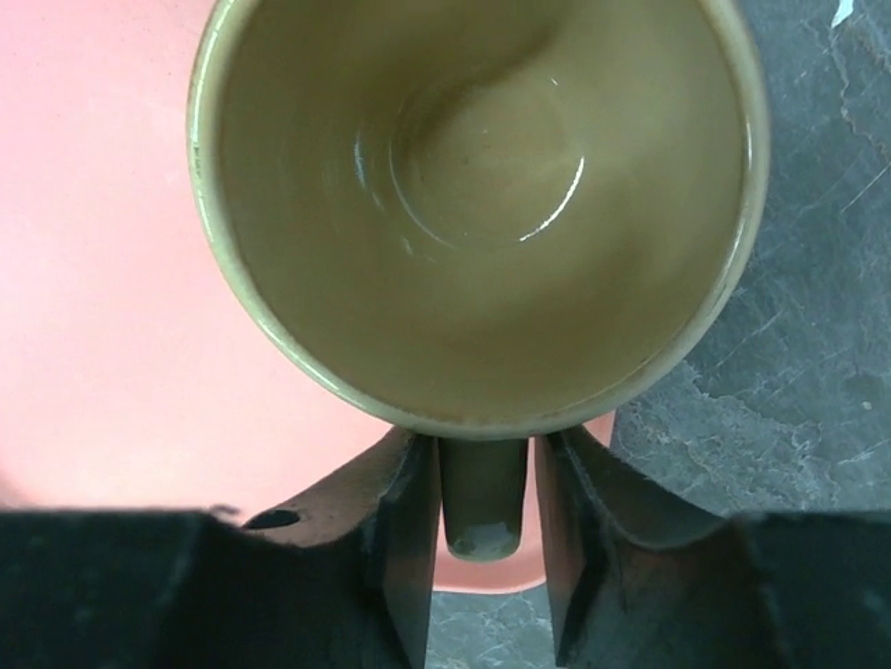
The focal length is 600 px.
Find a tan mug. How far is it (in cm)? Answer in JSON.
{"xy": [479, 166], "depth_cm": 13.9}
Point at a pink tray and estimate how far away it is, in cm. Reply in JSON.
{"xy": [106, 393], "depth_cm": 19.5}
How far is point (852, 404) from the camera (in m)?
0.202
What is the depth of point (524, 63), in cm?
12.7
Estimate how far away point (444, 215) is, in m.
0.141
